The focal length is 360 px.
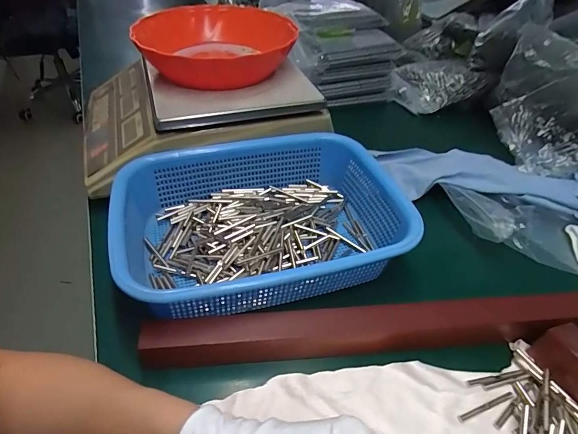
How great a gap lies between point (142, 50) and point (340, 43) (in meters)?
0.349

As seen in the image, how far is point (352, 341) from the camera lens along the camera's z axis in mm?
318

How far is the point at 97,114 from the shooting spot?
50.3 cm

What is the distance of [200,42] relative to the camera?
54.5 cm

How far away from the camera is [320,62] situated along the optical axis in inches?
23.50

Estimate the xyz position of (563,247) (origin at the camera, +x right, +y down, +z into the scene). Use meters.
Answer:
(0.316, 0.036, 0.441)

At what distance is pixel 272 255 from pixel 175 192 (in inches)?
5.87

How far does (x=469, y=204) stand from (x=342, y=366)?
0.247m

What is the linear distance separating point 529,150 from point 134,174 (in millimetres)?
534

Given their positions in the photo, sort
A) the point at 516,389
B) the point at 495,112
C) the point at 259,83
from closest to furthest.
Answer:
the point at 516,389 < the point at 259,83 < the point at 495,112

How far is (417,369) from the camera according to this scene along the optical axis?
31.2cm

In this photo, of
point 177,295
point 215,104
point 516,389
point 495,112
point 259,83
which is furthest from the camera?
point 495,112

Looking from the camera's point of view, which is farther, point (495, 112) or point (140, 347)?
point (495, 112)

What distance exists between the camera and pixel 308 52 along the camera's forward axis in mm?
609

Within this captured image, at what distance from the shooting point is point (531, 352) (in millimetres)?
328

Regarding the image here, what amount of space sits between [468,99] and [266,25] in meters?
0.373

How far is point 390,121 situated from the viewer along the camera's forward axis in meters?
0.687

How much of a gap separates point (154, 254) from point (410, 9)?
80.4 cm

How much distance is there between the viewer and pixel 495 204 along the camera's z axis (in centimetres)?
43.1

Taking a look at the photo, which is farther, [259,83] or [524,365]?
[259,83]

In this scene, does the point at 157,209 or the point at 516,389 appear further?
the point at 157,209

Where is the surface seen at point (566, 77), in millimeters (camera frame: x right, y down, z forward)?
(386, -194, 540)

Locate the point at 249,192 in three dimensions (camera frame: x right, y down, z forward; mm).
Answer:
(-50, -31, 452)
